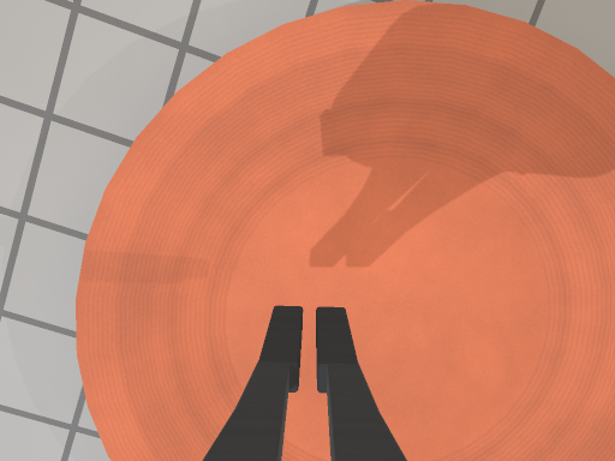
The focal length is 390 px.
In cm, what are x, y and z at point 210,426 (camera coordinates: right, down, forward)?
(-4.0, 8.1, 16.1)

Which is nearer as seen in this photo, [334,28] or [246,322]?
[334,28]

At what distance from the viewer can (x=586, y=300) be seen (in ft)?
0.527

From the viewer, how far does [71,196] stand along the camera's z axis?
15.6 centimetres

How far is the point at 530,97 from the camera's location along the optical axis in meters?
0.141

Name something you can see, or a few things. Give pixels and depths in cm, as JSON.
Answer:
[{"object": "plate", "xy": [378, 217], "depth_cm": 15.7}]

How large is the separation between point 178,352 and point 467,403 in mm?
125

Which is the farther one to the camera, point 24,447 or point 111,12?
point 24,447

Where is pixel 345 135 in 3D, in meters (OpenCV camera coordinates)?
(0.014, -0.036, 0.148)

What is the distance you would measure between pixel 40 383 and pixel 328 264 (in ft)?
0.434

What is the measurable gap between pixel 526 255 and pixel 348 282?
0.245ft

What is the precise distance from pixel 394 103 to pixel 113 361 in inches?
5.57

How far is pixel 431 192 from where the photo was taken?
0.514 feet

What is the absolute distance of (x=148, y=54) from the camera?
149 millimetres

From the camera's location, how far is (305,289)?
16.0 cm

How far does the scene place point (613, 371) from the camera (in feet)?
0.526

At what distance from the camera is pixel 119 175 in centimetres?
13.3
